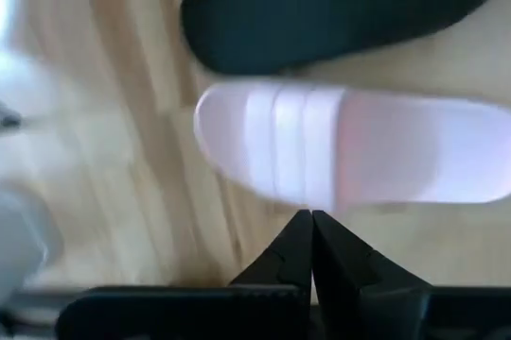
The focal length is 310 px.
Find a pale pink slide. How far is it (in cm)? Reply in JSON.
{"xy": [333, 147], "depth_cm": 23.3}
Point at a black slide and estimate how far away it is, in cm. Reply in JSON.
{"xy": [253, 37], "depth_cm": 22.8}
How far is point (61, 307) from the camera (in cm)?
40.6
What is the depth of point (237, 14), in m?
0.225
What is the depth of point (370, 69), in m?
0.243
